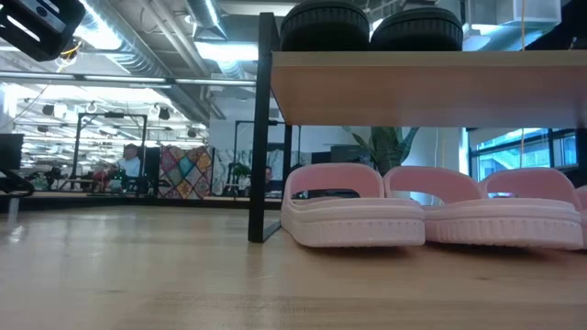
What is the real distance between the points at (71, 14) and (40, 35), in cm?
2.6
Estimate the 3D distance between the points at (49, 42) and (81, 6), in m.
0.04
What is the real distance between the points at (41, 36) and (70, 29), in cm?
2.0
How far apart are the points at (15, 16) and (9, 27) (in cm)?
2.5
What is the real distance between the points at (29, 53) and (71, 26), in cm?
3.4
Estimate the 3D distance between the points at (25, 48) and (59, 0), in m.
0.05
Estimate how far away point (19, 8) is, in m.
0.20
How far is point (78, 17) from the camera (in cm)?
22.3
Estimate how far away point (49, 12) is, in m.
0.21
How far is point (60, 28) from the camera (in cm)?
21.2
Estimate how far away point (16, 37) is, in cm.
19.2
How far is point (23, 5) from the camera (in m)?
0.20
